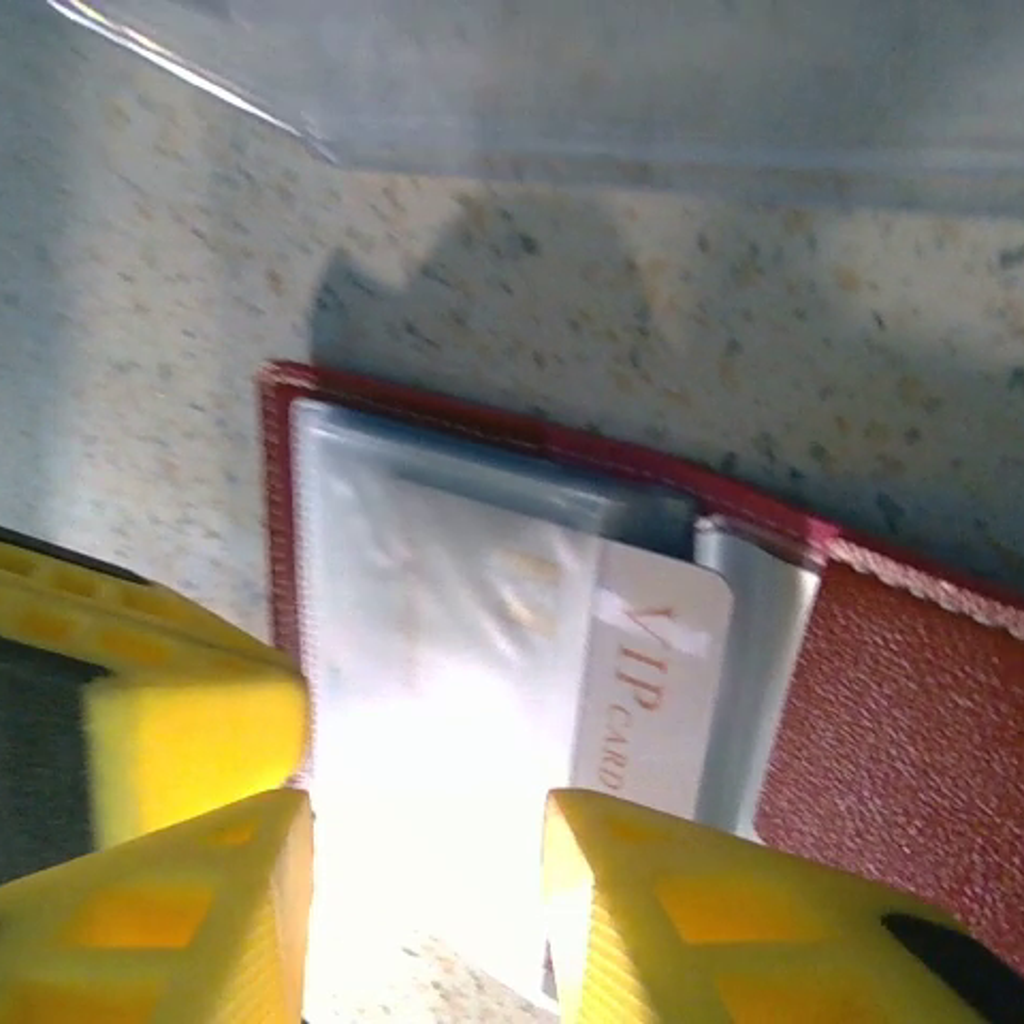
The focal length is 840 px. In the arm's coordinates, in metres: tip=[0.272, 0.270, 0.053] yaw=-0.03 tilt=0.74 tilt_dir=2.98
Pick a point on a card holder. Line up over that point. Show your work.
Card holder: at (931, 758)
Going straight down, the gripper lands at: (592, 698)
Offset right in the image ≈ 0.041 m
Offset up in the image ≈ 0.008 m, ignoring height (the point only appears below the landing spot because of the viewpoint)
Image right, in the arm's axes = (cos(yaw), sin(yaw)) = (cos(-0.03), sin(-0.03)) = (1.000, -0.030)
Image up, in the arm's axes = (-sin(yaw), cos(yaw)) = (0.030, 1.000)
Move = offset right × image right + offset up × image up = 0.041 × (1.000, -0.030) + 0.008 × (0.030, 1.000) = (0.041, 0.007) m
Target = tip + move = (0.272, 0.270) + (0.041, 0.007) = (0.313, 0.277) m
Distance to move = √(0.041² + 0.007²) = 0.042 m
Already lined up (within 0.02 m)? 0.042 ≥ 0.02, so no
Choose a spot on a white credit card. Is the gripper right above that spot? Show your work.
White credit card: at (660, 609)
Going straight down, the gripper lands at: (592, 698)
Offset right in the image ≈ 0.009 m
Offset up in the image ≈ 0.016 m
Image right, in the arm's axes = (cos(yaw), sin(yaw)) = (cos(-0.03), sin(-0.03)) = (1.000, -0.030)
Image up, in the arm's axes = (-sin(yaw), cos(yaw)) = (0.030, 1.000)
Move = offset right × image right + offset up × image up = 0.009 × (1.000, -0.030) + 0.016 × (0.030, 1.000) = (0.009, 0.016) m
Target = tip + move = (0.272, 0.270) + (0.009, 0.016) = (0.281, 0.286) m
Distance to move = √(0.009² + 0.016²) = 0.018 m
Lined up (within 0.02 m)? 0.018 < 0.02, so yes
